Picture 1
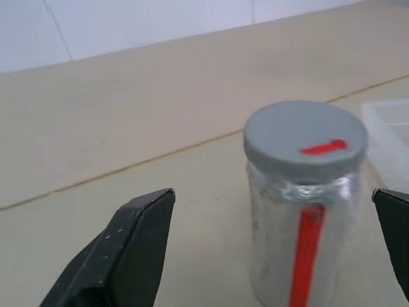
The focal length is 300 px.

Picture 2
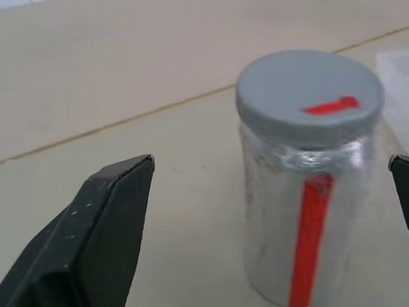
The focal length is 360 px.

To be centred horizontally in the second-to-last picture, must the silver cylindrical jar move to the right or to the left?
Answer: left
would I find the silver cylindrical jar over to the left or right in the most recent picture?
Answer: right
